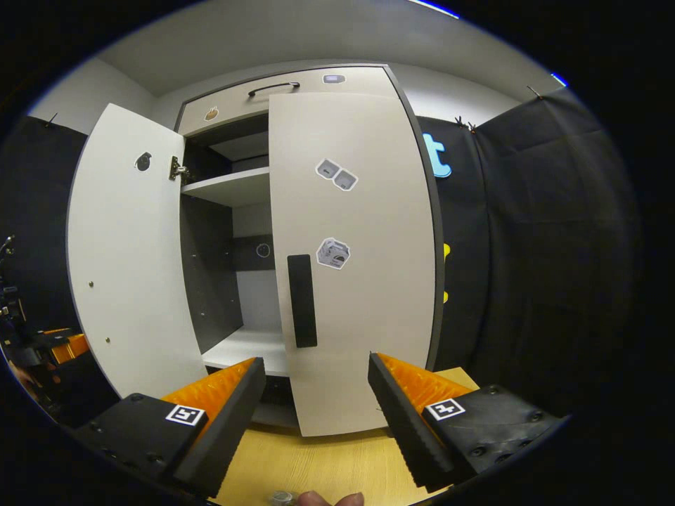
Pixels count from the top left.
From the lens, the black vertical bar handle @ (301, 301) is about 0.326 metres away.
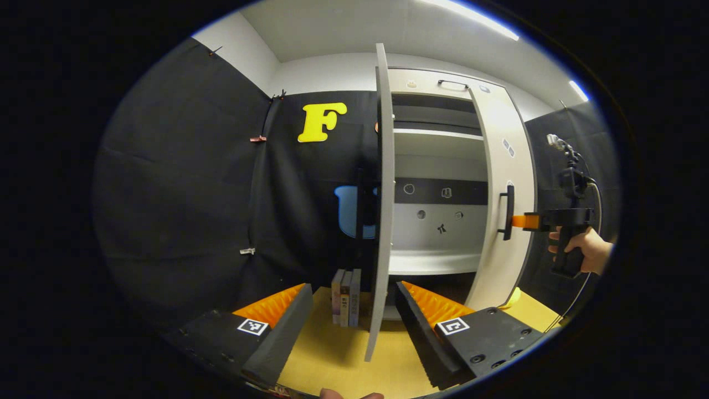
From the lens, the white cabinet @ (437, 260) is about 0.510 metres away.
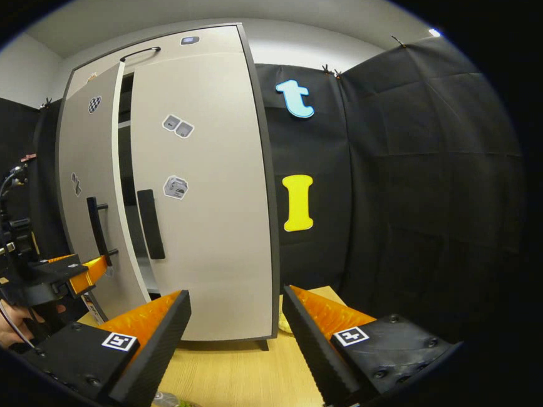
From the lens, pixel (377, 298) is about 0.933 metres away.
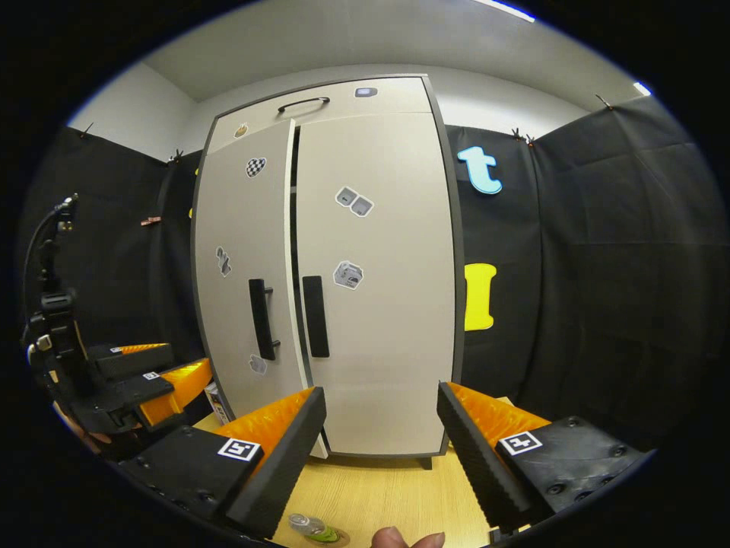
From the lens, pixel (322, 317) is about 0.370 metres away.
